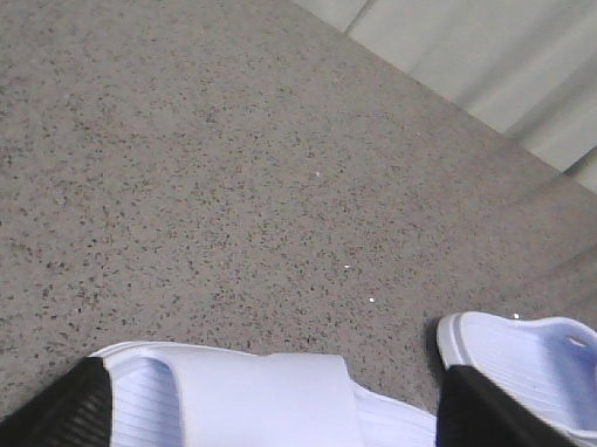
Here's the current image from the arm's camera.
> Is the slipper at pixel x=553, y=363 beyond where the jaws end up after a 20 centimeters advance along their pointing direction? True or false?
true
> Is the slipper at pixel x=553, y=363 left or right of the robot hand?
right
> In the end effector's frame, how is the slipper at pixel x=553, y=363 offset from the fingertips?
right 21.5 centimeters, down 17.8 centimeters, forward 28.9 centimeters
